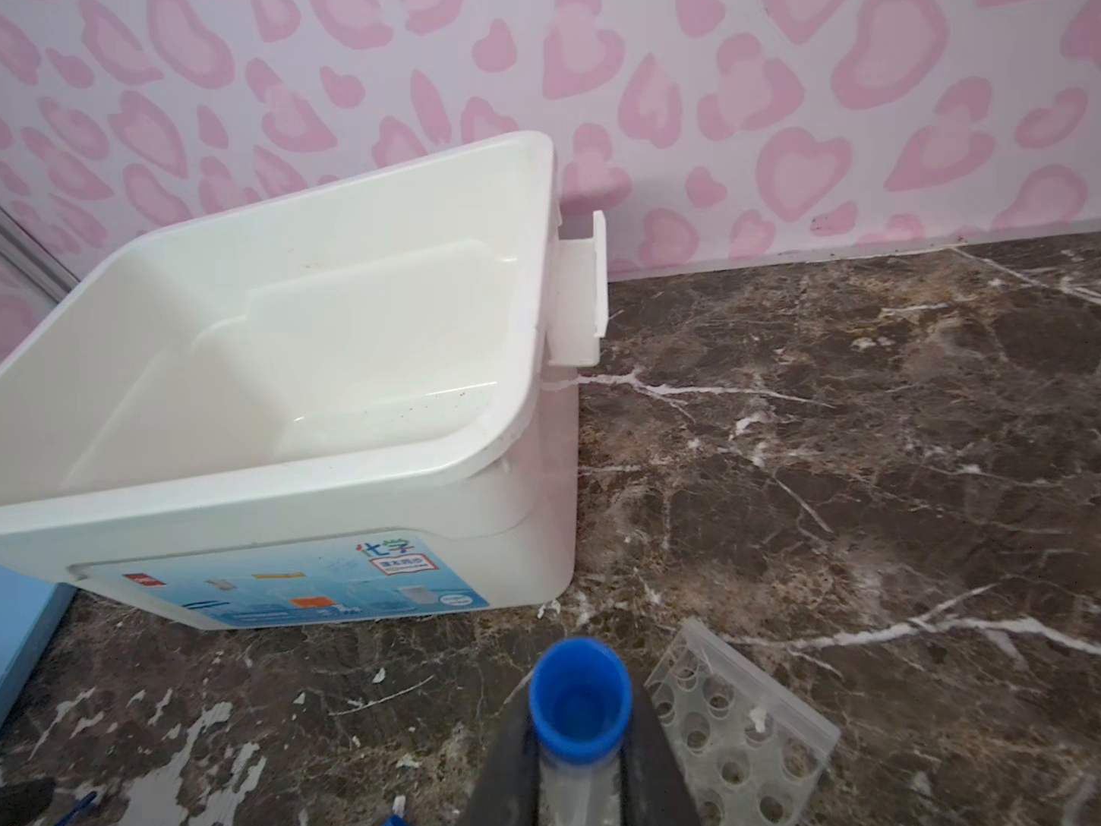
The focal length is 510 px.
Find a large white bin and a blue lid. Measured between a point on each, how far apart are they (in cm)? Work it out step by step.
Large white bin: at (272, 434), depth: about 45.1 cm
Blue lid: at (582, 681), depth: about 9.1 cm
Difference across the image: about 27.1 cm
Depth difference = 45.1 - 9.1 = 36.0 cm
Total distance = sqrt(difference across the image^2 + depth difference^2) = sqrt(27.1^2 + 36.0^2) = 45.1 cm
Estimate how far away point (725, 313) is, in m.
0.424
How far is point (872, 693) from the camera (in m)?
0.245
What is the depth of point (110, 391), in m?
0.333
